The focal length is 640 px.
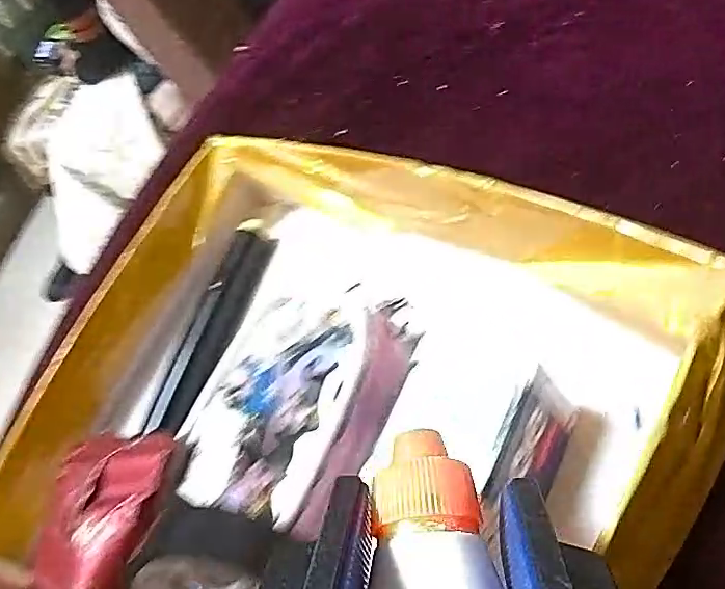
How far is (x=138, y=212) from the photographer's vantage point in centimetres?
36.2

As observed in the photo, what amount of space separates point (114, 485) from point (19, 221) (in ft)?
9.936

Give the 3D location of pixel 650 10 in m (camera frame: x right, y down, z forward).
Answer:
(0.118, -0.122, 0.232)

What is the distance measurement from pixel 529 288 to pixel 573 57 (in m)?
0.116

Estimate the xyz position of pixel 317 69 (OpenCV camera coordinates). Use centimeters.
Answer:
(-2.7, -12.4, 33.8)

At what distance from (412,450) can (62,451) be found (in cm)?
20.4

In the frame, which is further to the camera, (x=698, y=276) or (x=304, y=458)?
(x=304, y=458)

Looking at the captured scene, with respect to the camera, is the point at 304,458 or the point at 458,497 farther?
the point at 304,458

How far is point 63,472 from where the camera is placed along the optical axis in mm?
221

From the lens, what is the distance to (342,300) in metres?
0.182

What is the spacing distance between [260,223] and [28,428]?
13.5 cm

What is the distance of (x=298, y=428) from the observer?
0.555ft

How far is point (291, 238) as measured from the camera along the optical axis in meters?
0.265

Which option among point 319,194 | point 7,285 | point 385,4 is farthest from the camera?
point 7,285

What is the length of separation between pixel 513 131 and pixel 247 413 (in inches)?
5.66

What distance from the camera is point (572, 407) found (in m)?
0.159

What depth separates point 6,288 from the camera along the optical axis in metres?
2.515

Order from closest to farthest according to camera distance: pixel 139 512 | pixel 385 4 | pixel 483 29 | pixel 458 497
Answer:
1. pixel 458 497
2. pixel 139 512
3. pixel 483 29
4. pixel 385 4

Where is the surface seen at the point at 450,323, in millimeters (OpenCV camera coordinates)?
(27, 9, 196)

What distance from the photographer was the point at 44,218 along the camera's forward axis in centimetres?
262.7

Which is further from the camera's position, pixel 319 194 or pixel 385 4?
pixel 385 4

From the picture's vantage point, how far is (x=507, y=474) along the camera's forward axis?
13.7 centimetres

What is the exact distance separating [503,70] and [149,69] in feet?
4.824
